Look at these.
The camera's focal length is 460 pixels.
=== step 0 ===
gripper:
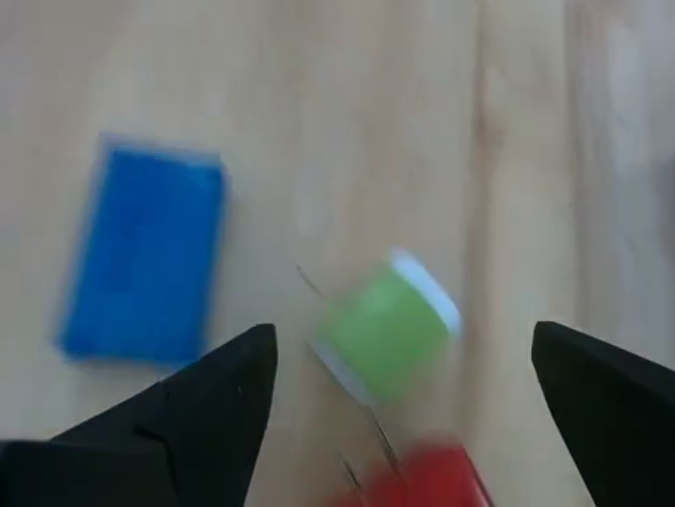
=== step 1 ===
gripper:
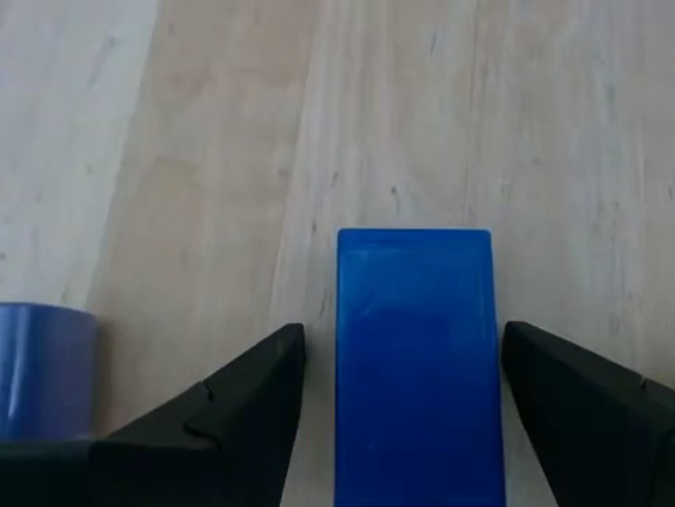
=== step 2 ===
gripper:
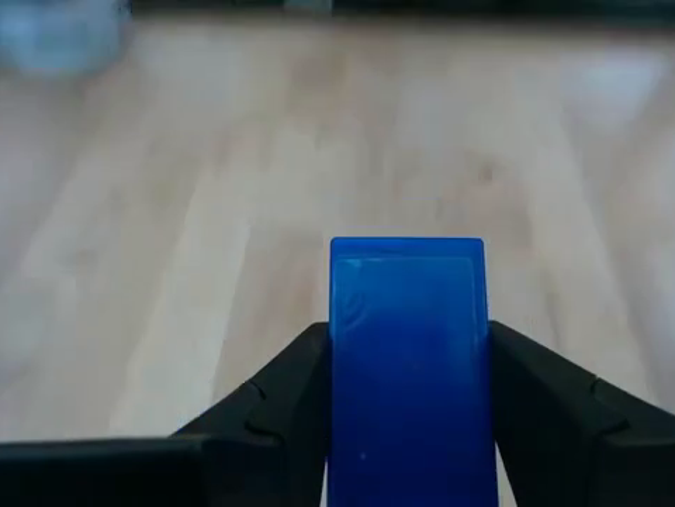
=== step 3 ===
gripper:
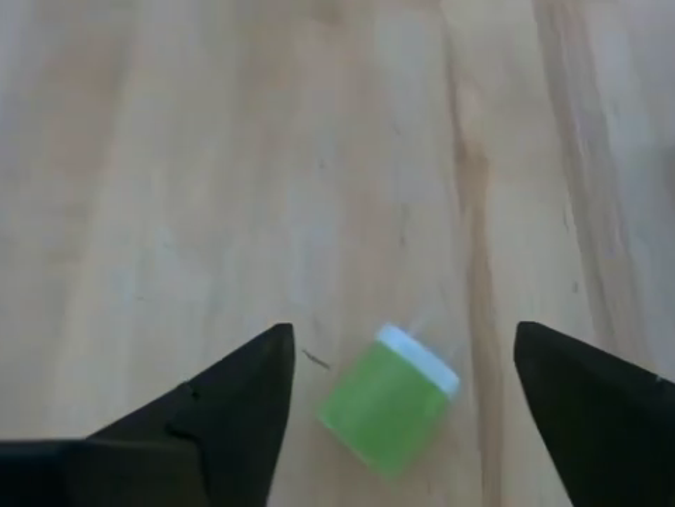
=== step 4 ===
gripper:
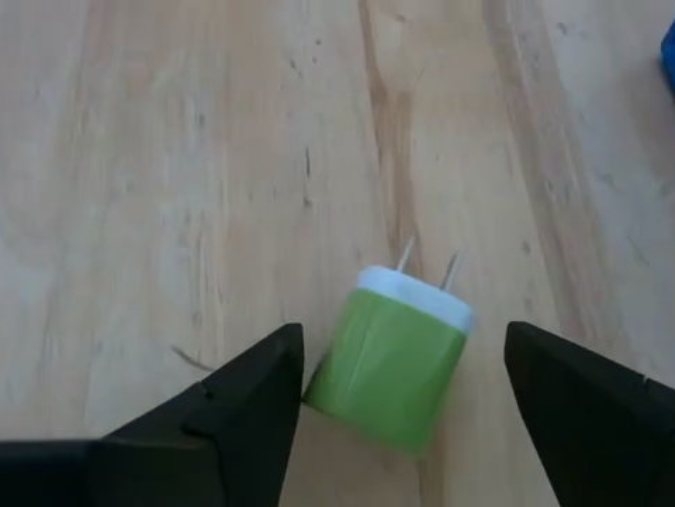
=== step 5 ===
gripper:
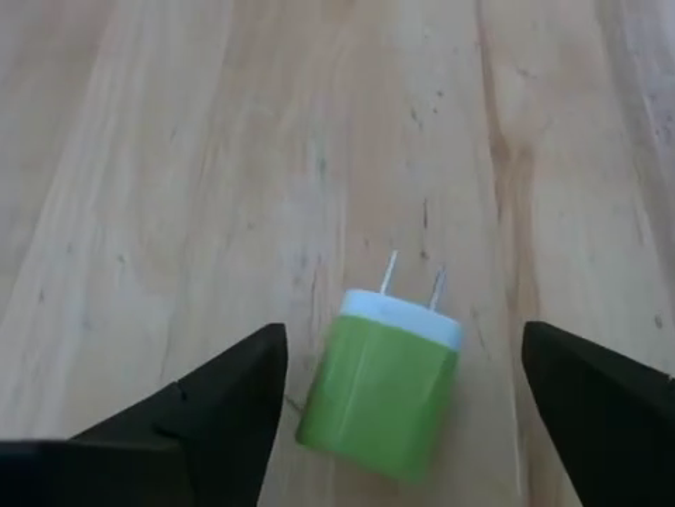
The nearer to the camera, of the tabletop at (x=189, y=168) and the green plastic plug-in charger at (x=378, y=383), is the green plastic plug-in charger.
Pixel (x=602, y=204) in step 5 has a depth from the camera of 137 mm.
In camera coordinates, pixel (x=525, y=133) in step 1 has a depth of 112 mm.
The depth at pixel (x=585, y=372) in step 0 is 82 mm.
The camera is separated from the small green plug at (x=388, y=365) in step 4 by 92 mm.
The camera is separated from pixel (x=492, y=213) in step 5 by 137 mm.
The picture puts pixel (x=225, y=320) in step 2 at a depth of 263 mm.
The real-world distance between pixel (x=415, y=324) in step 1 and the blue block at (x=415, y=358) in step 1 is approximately 7 mm.
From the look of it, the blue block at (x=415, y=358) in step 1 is 88 mm from the camera.
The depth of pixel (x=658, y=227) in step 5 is 134 mm.
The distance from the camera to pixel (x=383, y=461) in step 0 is 139 mm.
